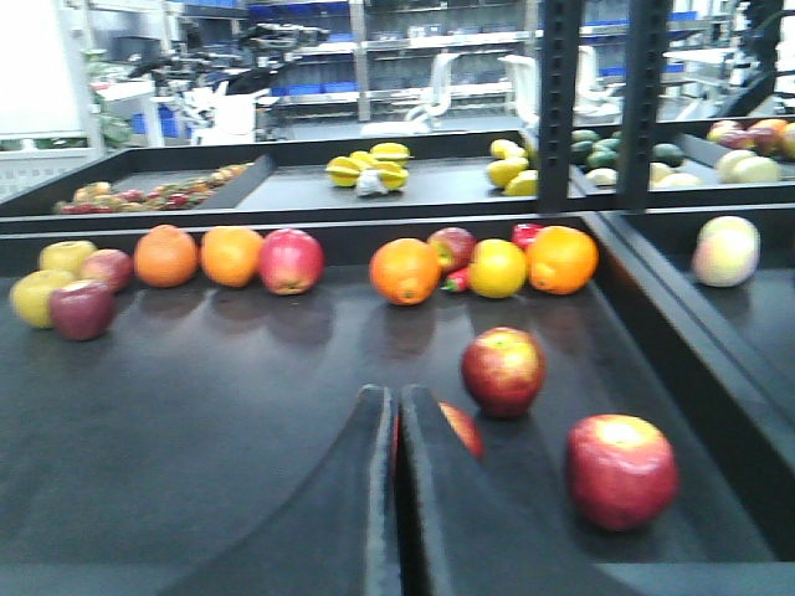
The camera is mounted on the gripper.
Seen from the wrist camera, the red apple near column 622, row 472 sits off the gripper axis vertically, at 20.3 centimeters down.
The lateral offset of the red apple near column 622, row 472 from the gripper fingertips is 15.9 centimeters right.
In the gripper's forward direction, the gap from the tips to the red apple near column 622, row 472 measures 24.2 centimeters.
